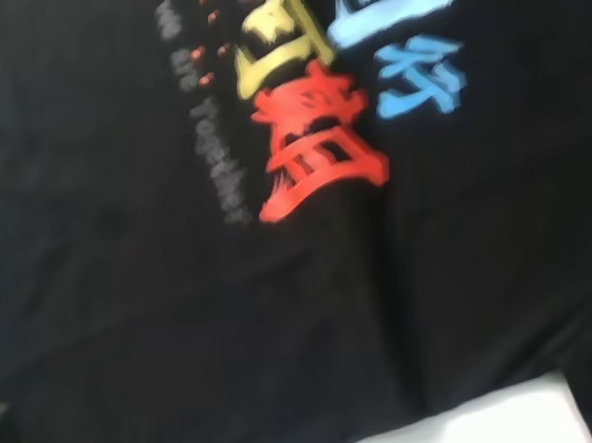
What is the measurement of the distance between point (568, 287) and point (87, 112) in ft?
0.815

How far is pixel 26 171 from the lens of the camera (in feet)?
1.350

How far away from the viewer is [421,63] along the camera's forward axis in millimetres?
370

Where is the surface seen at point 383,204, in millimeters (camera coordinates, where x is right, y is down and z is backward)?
(40, -8, -358)

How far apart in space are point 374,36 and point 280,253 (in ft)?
0.368

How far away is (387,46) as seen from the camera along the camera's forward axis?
37.4 cm

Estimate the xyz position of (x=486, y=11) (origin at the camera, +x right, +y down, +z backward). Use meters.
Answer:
(0.088, -0.097, -0.369)

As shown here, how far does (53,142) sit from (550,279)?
253 mm

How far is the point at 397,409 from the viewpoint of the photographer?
1.100 feet

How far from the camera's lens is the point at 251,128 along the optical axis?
0.379 meters

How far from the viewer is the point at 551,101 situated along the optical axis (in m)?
0.353

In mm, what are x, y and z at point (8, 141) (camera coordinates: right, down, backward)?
(-150, -42, -418)

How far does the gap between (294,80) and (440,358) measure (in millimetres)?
142

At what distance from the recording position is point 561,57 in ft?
1.171

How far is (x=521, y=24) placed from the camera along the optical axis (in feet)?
1.196

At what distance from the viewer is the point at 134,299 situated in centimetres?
38.1

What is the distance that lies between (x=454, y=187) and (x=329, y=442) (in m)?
0.125

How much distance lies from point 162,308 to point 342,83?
13.6 cm
